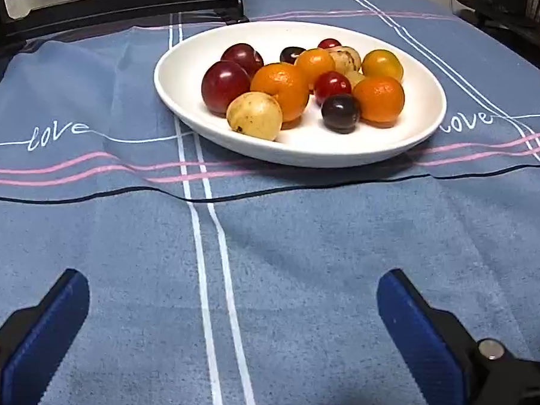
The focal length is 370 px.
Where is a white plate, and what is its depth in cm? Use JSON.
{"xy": [303, 151], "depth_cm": 21.2}
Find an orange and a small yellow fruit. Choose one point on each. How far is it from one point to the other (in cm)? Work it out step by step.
Orange: pixel (279, 80), depth ≈ 25.9 cm
Small yellow fruit: pixel (253, 112), depth ≈ 23.7 cm
Offset in the image plane ≈ 3.4 cm
Depth offset = 25.9 − 23.7 = 2.2 cm
Straight-line distance = √(offset in the image plane² + depth offset²) = √(3.4² + 2.2²) = 4.0 cm
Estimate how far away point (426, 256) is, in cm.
19.1
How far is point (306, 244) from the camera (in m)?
0.20
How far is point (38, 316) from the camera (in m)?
0.08
